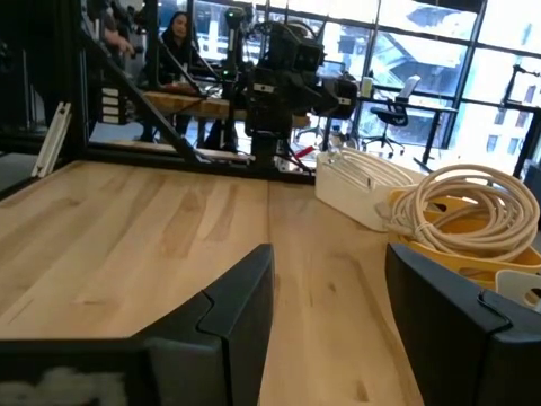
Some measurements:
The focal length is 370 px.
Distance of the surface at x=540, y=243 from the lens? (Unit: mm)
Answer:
2796 millimeters
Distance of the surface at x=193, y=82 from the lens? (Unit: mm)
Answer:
1890 millimeters
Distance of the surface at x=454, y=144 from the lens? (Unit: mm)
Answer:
4416 millimeters
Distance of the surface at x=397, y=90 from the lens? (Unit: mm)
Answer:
4330 millimeters
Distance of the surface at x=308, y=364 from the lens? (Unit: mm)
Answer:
312 millimeters
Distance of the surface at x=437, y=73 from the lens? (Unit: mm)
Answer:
4227 millimeters
